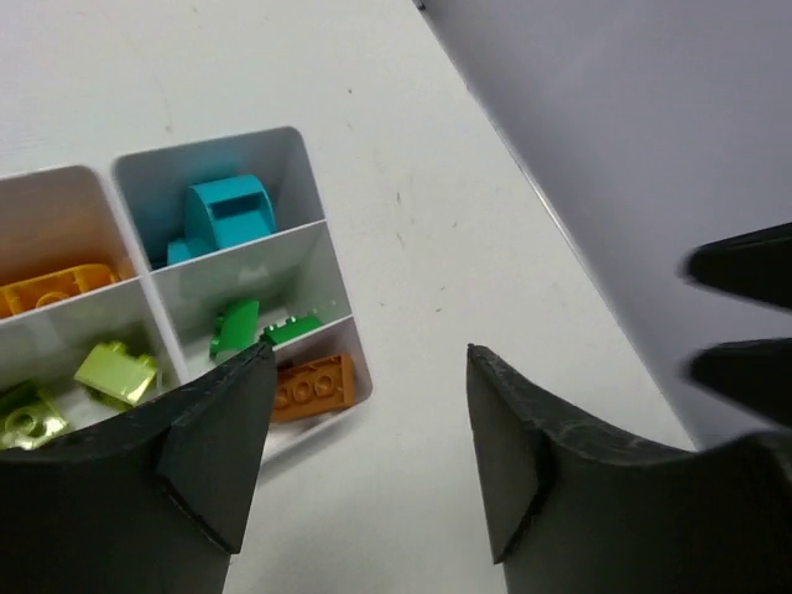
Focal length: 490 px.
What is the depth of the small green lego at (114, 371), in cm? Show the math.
Physical span ≈ 3.1 cm
Opposite edges: (89, 355), (144, 391)
Span in pixels = √((144 - 89)² + (391 - 355)²) = 66 px
Distance = focal length × physical span / span in pixels = 490 × 3.1 / 66 = 23.0 cm
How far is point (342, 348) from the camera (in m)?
0.293
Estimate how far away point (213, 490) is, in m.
0.098
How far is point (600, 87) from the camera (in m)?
0.484
